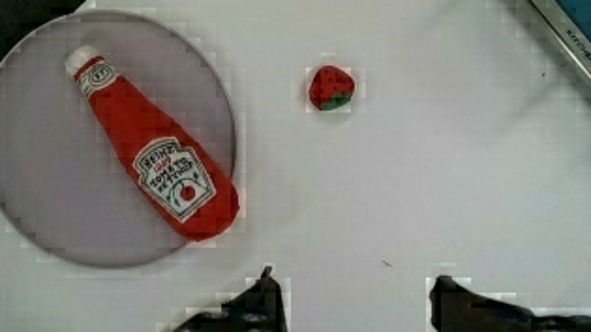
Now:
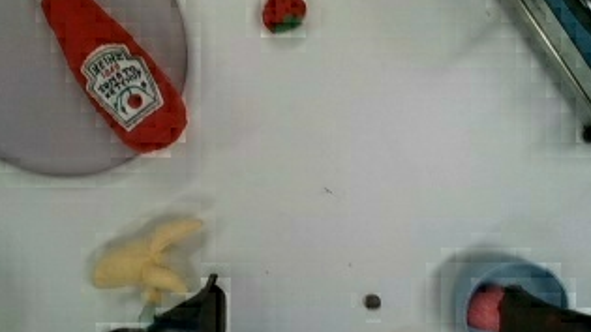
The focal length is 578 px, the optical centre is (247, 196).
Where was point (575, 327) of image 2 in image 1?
on the gripper
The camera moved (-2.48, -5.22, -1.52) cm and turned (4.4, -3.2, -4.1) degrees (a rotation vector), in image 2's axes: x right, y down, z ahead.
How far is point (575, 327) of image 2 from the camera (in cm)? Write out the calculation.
Same point in image 1: it moves with the camera, so can't triangulate
Estimated depth ≈ 13.5 cm
